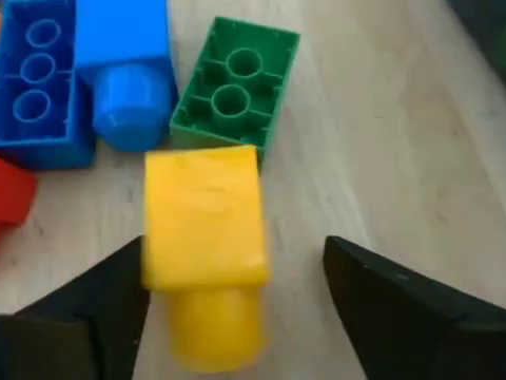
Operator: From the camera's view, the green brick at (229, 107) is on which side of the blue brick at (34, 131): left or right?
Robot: right
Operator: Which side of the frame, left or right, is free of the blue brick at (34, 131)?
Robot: right
